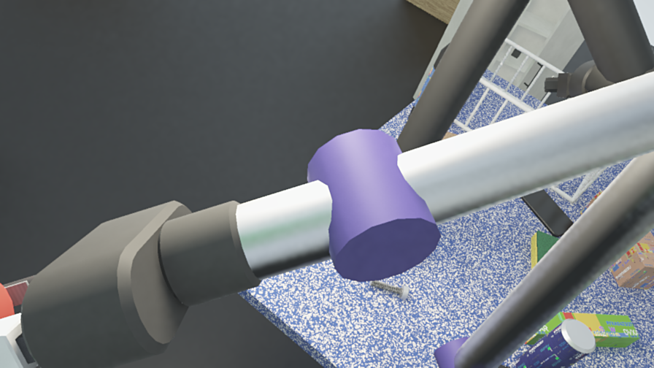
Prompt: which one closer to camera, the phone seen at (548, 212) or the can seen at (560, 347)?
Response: can

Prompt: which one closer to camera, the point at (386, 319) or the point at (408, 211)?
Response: point at (408, 211)

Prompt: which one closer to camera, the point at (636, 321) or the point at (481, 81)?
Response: point at (636, 321)

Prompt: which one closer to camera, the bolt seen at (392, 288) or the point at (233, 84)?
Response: bolt seen at (392, 288)

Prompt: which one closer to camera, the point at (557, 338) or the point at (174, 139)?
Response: point at (557, 338)

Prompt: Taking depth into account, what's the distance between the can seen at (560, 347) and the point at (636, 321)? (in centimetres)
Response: 34.4

